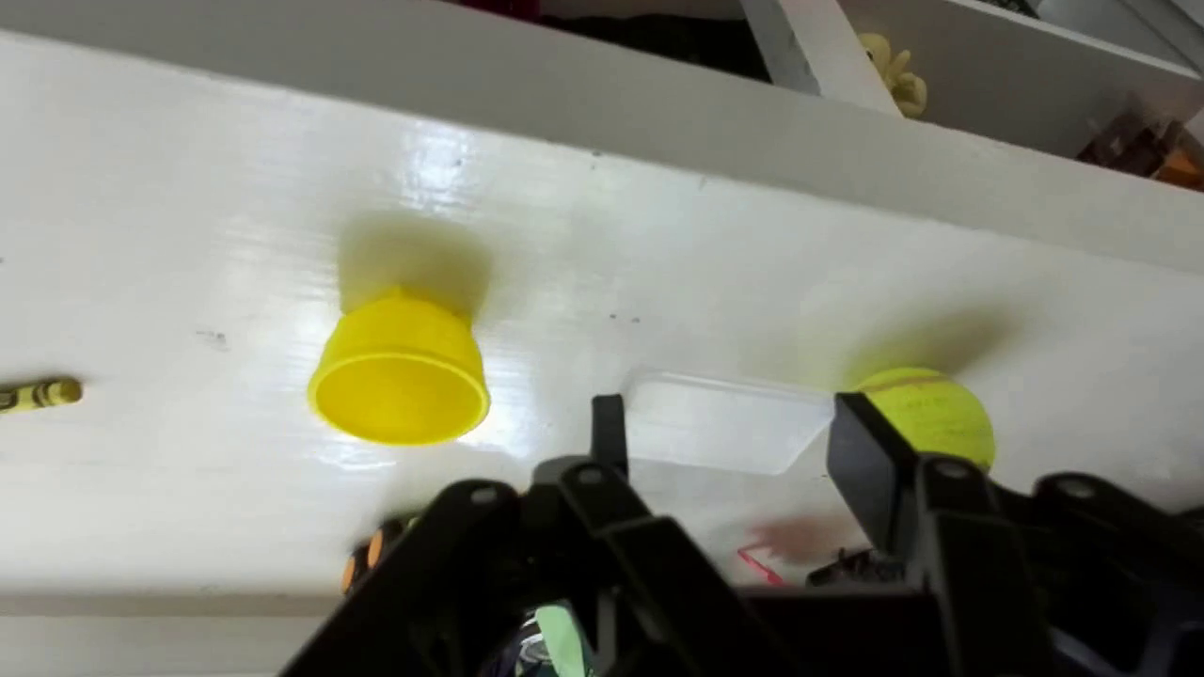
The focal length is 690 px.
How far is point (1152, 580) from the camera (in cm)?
9.9
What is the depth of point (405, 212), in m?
0.210
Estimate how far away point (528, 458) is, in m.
0.345
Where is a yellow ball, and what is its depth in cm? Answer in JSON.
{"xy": [926, 415], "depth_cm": 27.3}
